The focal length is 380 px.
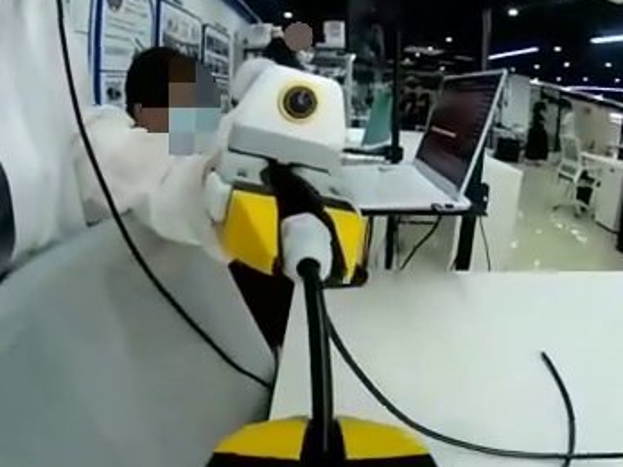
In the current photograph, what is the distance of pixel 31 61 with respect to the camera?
19.0 centimetres

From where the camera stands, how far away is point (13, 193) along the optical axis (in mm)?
178

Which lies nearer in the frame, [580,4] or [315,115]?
[315,115]

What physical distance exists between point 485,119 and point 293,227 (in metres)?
0.529

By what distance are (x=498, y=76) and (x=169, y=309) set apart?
0.594 metres

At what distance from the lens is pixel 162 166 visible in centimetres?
30.7

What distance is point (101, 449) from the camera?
20.3 centimetres

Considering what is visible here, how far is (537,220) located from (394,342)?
3572 millimetres

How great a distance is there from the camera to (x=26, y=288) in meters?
0.186

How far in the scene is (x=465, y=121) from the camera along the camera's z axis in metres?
0.643

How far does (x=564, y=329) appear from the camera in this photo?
491 millimetres

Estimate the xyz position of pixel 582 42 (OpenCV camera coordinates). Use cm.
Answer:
(374.1, -275.4, 378.7)

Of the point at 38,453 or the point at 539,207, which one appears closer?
the point at 38,453

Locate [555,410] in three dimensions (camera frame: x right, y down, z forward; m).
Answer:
(0.284, 0.205, 0.339)

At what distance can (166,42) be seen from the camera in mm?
2365

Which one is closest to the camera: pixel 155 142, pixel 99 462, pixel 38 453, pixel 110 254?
pixel 38 453

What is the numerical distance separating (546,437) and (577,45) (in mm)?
5716

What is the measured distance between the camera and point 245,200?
0.184m

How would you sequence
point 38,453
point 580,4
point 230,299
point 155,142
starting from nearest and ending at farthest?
point 38,453
point 155,142
point 230,299
point 580,4

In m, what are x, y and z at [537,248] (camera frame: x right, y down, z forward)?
(1.797, 0.106, 2.631)

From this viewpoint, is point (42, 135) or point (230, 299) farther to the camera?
point (230, 299)

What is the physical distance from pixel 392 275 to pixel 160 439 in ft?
1.691

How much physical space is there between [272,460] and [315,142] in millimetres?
197
